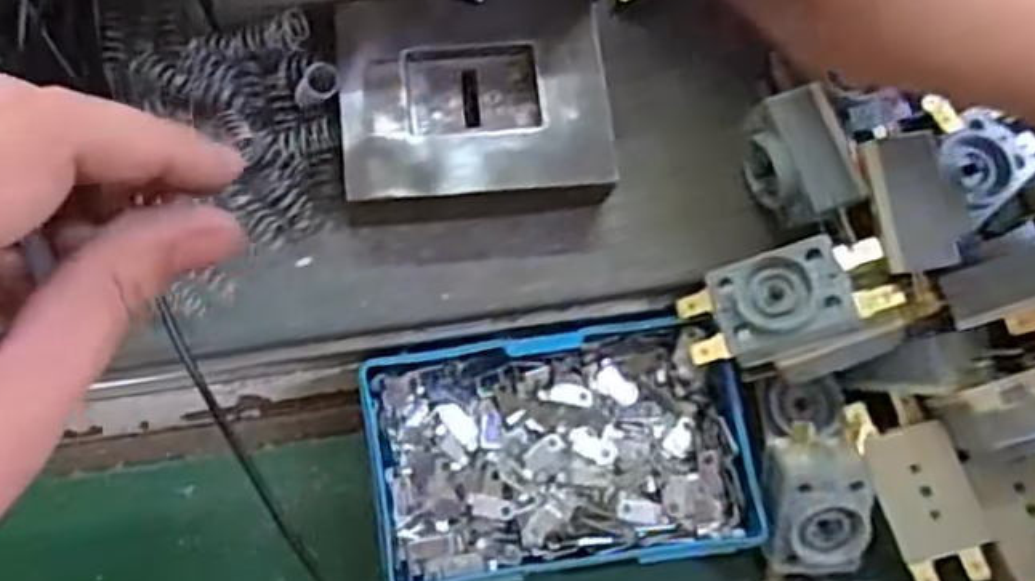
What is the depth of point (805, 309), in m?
0.28
